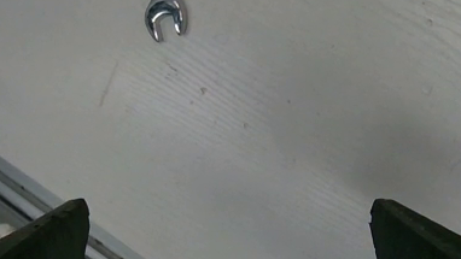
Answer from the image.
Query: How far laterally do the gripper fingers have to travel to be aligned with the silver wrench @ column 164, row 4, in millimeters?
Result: left by 36
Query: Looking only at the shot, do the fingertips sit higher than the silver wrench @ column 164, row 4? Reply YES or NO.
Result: NO.
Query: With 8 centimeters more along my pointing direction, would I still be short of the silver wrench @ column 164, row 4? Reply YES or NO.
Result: YES.
